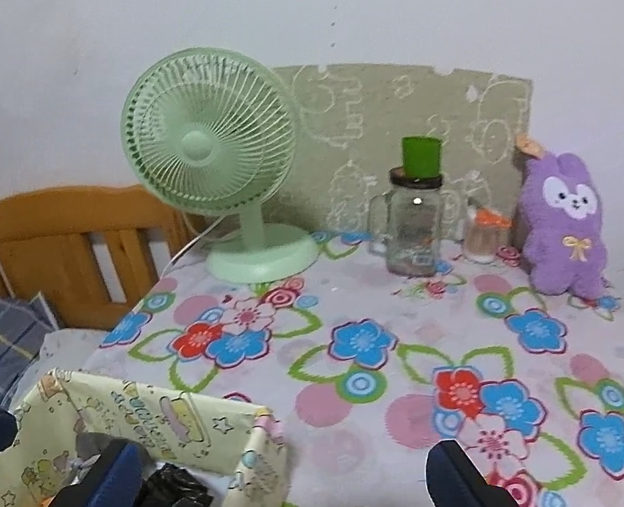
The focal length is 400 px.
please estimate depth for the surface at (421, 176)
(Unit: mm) 494 mm.
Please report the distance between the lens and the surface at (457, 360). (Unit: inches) 16 in.
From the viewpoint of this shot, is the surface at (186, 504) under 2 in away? No.
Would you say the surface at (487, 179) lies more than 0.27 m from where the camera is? Yes.
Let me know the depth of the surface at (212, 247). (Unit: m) 0.63 m.
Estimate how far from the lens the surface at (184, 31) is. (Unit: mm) 585 mm.
